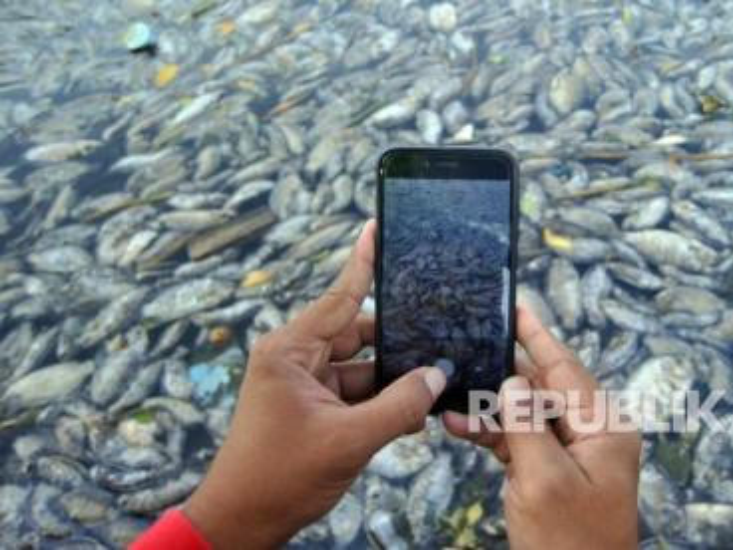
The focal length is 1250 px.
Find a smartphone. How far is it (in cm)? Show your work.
Location: (447, 268)
Edges: (445, 148), (451, 409)
Apparent span = sqrt((451 - 445)^2 + (409 - 148)^2) = 261 px
True span ≈ 13.6 cm
Distance from the camera = focal length * true span / apparent span = 1250 * 13.6 / 261 = 65.1 cm
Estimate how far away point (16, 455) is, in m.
0.732
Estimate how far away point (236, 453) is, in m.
0.569
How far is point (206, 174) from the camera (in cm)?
92.2
